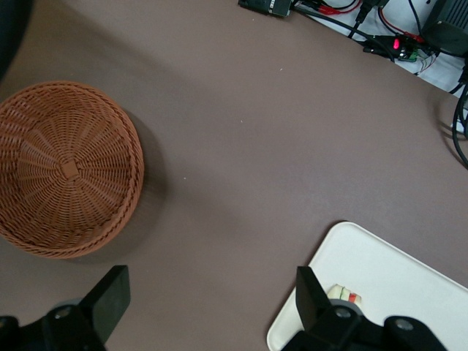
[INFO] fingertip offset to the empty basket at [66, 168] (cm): 28.6 to the left, 1.5 up, 34.5 forward
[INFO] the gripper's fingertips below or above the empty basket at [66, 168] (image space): below
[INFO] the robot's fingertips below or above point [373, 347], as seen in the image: above
